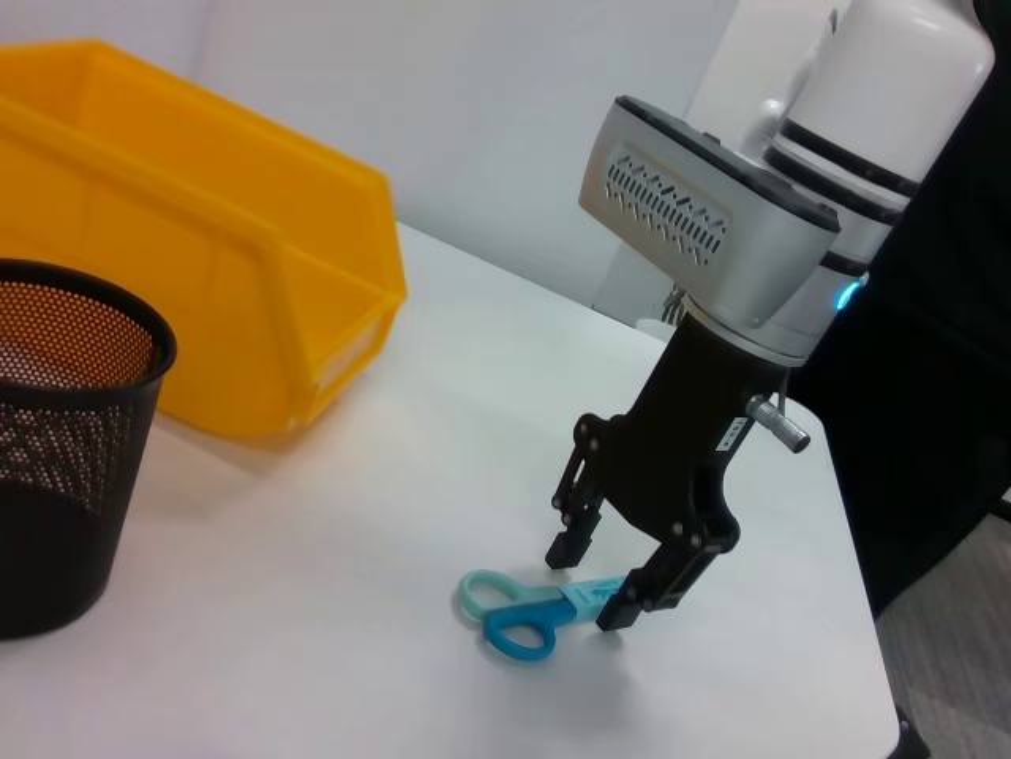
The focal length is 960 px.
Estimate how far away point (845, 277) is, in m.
0.349
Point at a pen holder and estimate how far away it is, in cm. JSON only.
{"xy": [86, 348], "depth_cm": 35.5}
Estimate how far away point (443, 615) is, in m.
0.423
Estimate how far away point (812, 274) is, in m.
0.345
